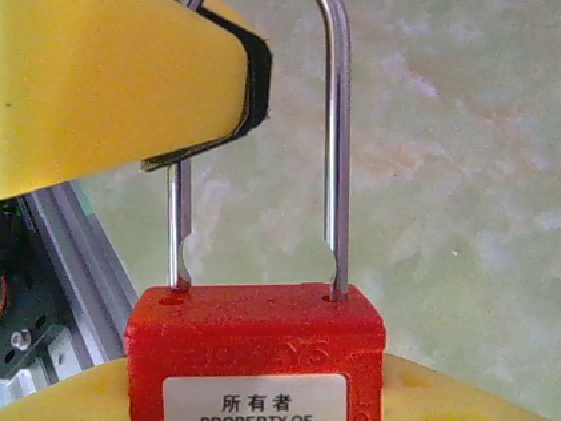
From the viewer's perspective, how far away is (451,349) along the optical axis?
0.21 meters

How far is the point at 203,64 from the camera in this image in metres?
0.07

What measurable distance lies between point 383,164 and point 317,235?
0.151 ft

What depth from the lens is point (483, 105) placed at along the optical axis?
9.11 inches

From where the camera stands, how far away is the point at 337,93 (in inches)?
3.16

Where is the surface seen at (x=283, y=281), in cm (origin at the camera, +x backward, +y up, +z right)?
(-26.0, -3.5, 0.1)

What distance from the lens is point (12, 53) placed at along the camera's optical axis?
0.06 m

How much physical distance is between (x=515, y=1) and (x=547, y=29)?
0.02 meters

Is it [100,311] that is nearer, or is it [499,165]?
[499,165]

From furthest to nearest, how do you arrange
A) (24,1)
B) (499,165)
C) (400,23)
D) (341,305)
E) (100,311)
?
(100,311) > (400,23) > (499,165) > (341,305) > (24,1)

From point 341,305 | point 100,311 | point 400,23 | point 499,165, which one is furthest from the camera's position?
point 100,311

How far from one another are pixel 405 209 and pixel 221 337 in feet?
0.58

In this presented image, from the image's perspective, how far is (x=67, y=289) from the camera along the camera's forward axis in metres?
0.34

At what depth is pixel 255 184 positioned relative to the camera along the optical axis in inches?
11.10

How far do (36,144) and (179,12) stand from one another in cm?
2.6

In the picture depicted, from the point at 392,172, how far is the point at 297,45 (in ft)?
0.32

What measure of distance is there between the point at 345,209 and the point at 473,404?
3.3 cm

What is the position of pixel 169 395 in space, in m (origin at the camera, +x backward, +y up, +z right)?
(-0.075, -0.027, -0.016)

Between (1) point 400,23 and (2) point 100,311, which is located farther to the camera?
(2) point 100,311

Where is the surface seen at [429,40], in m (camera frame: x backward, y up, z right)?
(-0.251, 0.082, 0.072)

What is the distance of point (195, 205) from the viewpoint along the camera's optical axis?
30.0cm

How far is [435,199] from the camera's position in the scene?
0.23 metres
